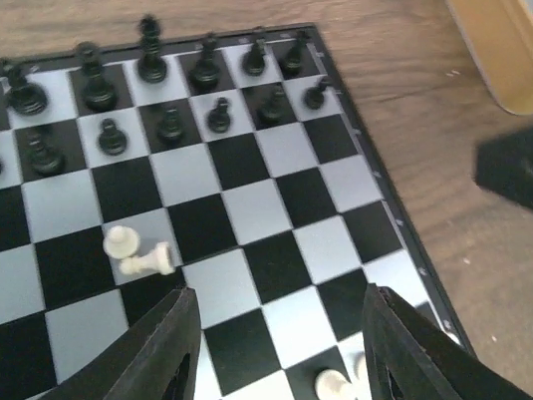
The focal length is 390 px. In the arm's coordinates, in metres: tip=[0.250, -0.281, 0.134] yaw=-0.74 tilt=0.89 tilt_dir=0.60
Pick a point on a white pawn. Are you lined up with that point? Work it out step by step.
White pawn: at (154, 260)
Spot straight below the gripper: (221, 327)
Error right in the image ≈ -0.035 m
Error up in the image ≈ 0.029 m
Image right, in the arm's axes = (cos(yaw), sin(yaw)) = (cos(-0.74), sin(-0.74)) = (0.738, -0.674)
Image up, in the arm's axes = (-sin(yaw), cos(yaw)) = (0.674, 0.738)
Move = error right × image right + error up × image up = -0.035 × (0.738, -0.674) + 0.029 × (0.674, 0.738) = (-0.006, 0.045) m
New position = tip + move = (0.250, -0.281) + (-0.006, 0.045) = (0.244, -0.236) m
Length of the move = √((-0.006)² + 0.045²) = 0.045 m
Lined up (within 0.02 m)? 0.045 ≥ 0.02, so no
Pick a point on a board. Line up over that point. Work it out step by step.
Board: at (281, 215)
Spot straight below the gripper: (221, 327)
Error right in the image ≈ 0.030 m
Error up in the image ≈ 0.060 m
Image right, in the arm's axes = (cos(yaw), sin(yaw)) = (cos(-0.74), sin(-0.74)) = (0.738, -0.674)
Image up, in the arm's axes = (-sin(yaw), cos(yaw)) = (0.674, 0.738)
Move = error right × image right + error up × image up = 0.030 × (0.738, -0.674) + 0.060 × (0.674, 0.738) = (0.063, 0.024) m
New position = tip + move = (0.250, -0.281) + (0.063, 0.024) = (0.313, -0.257) m
Length of the move = √(0.063² + 0.024²) = 0.067 m
Lined up to begin with (within 0.02 m)? 0.067 ≥ 0.02, so no
